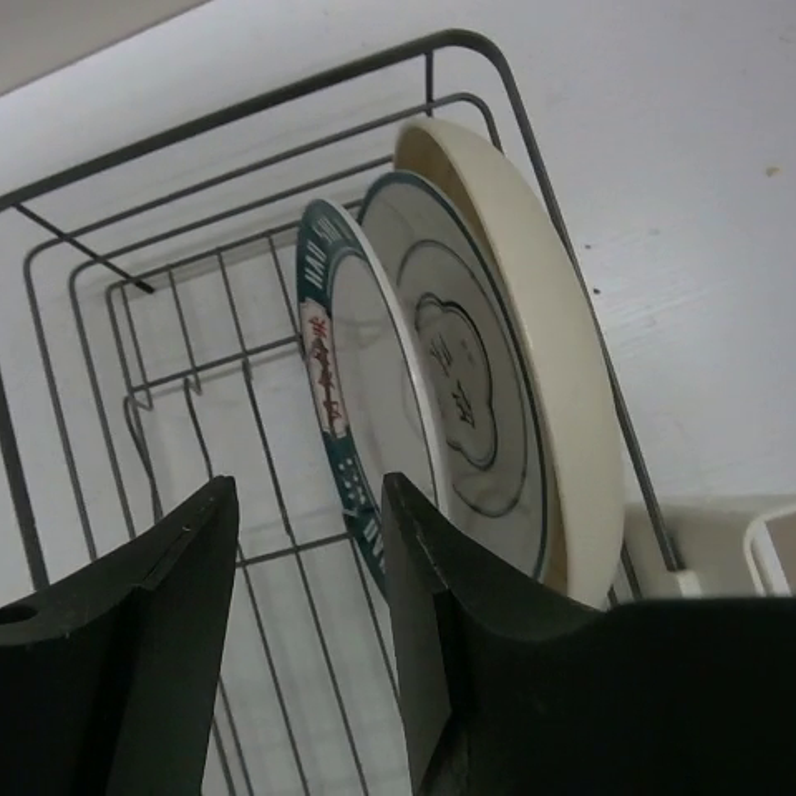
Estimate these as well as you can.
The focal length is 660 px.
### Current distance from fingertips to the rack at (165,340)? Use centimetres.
About 26.6 cm from the rack.

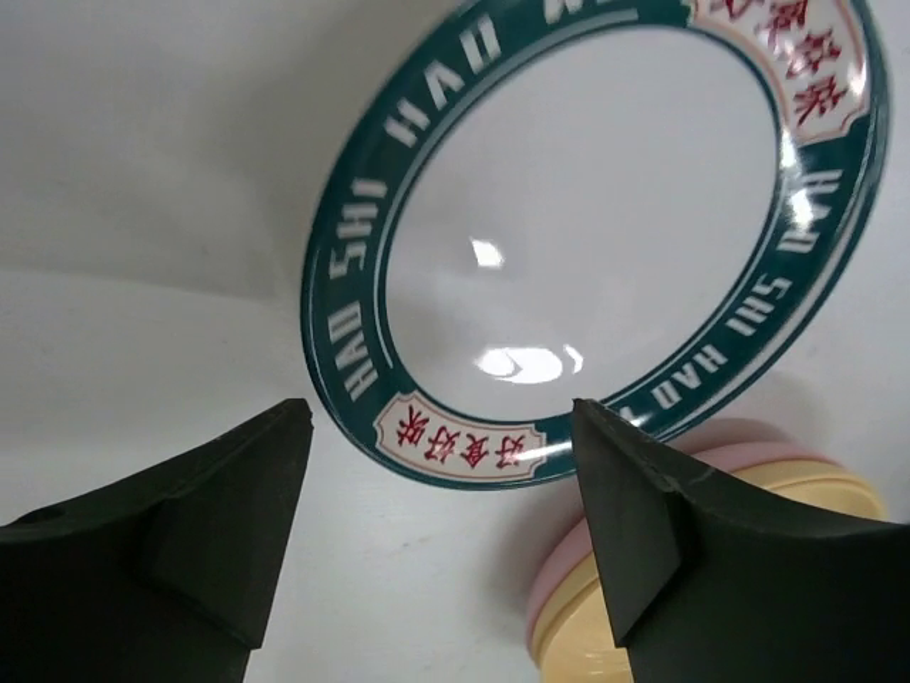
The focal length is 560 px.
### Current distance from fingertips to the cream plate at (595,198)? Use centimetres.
About 8.5 cm from the cream plate.

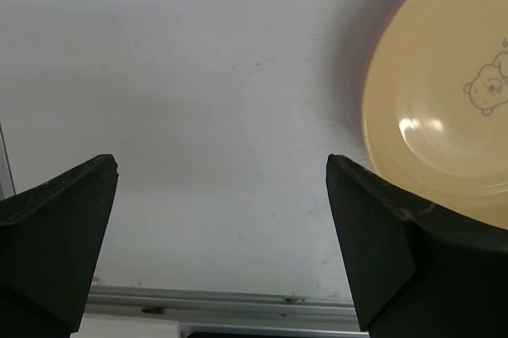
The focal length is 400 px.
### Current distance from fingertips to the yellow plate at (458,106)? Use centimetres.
About 19.0 cm from the yellow plate.

